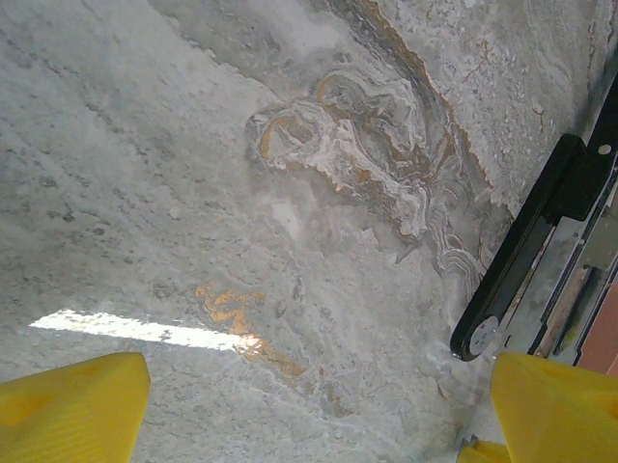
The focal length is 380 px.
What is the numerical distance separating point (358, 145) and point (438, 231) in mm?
73

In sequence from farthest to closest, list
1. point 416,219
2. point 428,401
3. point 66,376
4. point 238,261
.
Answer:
point 428,401 > point 416,219 > point 238,261 > point 66,376

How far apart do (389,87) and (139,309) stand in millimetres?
118

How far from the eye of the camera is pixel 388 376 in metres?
0.212

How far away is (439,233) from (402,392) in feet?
0.334

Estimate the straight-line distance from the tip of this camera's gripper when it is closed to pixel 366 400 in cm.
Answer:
13.2

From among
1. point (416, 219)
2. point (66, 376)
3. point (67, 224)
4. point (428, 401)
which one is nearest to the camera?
point (66, 376)

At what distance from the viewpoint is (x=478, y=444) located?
0.301 m

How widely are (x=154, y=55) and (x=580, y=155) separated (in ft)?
0.766

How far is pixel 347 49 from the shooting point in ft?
0.420

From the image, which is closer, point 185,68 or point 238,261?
point 185,68

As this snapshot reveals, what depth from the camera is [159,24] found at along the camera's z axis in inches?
3.79

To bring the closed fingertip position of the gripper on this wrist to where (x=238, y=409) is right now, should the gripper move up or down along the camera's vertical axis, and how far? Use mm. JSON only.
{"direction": "down", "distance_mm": 39}

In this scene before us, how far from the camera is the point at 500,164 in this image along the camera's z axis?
201mm

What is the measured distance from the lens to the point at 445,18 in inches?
5.77

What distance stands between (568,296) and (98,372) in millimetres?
316

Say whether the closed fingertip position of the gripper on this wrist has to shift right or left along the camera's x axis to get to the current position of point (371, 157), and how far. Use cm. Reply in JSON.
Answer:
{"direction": "right", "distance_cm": 2.1}

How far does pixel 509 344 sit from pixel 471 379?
0.220 feet

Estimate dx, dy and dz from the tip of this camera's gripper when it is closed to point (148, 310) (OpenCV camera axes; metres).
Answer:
(-0.054, -0.010, 0.028)

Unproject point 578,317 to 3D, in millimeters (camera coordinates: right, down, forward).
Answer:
(197, 64, 279)

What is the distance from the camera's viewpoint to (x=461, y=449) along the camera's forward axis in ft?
0.995

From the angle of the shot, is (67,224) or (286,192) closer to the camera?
(67,224)

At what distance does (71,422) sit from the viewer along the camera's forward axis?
0.218ft

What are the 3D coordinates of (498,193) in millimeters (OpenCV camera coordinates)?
(103, -22, 210)

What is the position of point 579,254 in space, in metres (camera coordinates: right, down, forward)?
(0.156, 0.013, 0.220)

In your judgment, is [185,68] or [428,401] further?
[428,401]

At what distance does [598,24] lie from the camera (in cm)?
20.6
